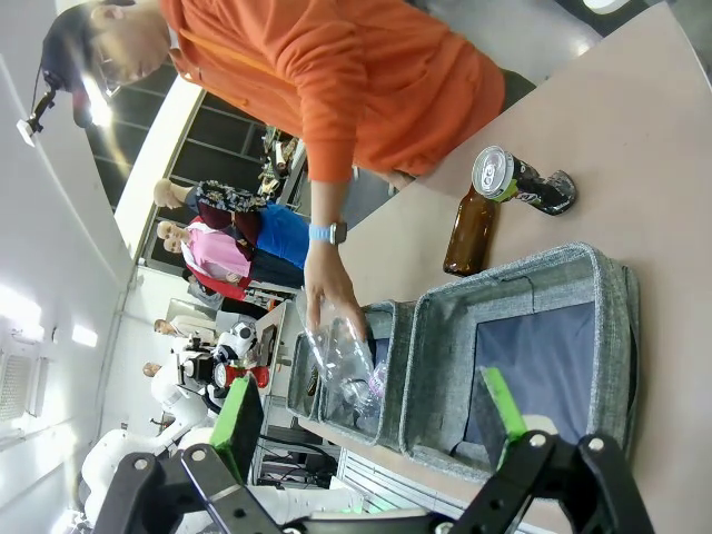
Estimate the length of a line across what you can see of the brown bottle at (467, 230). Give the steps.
True size ≈ 5.6 cm
Endpoints: (453, 227), (489, 237)
Apparent size = √((489 - 453)² + (237 - 227)²) = 37 px
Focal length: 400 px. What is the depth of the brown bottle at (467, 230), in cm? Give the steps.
Depth = focal length × true size / apparent size = 400 × 5.6 / 37 = 60.5 cm
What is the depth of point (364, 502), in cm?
95.5
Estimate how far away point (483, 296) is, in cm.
50.7
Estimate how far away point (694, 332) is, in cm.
25.8
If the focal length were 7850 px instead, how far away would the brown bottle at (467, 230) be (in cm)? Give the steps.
Depth = focal length × true size / apparent size = 7850 × 5.6 / 37 = 1188.1 cm
